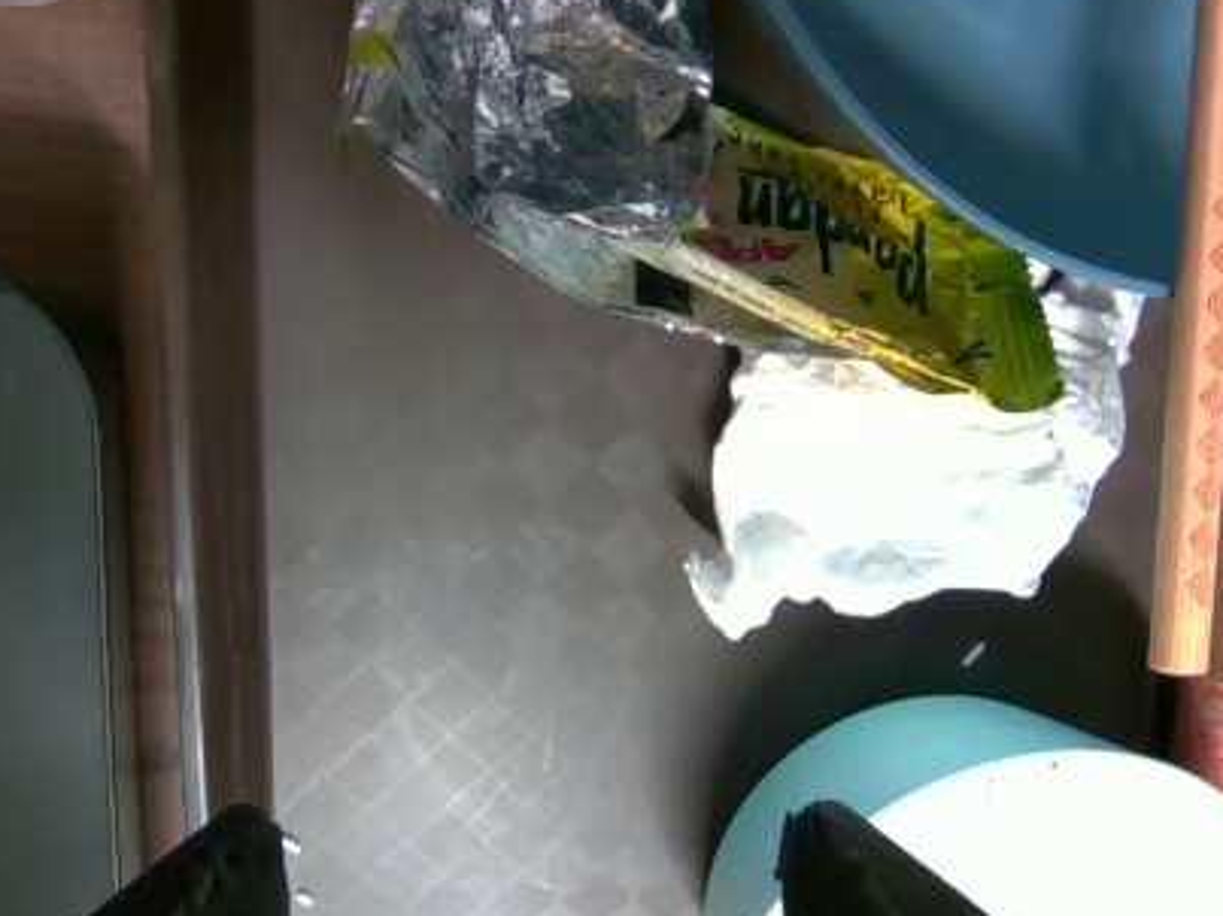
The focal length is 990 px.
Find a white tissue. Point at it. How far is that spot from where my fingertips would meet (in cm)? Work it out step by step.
Where the fingertips would meet: pixel (516, 854), depth ≈ 9.5 cm
White tissue: pixel (899, 492), depth ≈ 17.6 cm
Forward = object depth - fingertip depth = 17.6 - 9.5 = 8.1 cm
Right of the fingertips ≈ 6.8 cm
Down from the fingertips ≈ -3.6 cm
Straight-line distance = sqrt(forward^2 + right^2 + down^2) = sqrt(8.1^2 + 6.8^2 + (-3.6)^2) = 11.2 cm
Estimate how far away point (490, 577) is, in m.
0.203
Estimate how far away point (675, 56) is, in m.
0.170
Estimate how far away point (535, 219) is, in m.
0.143
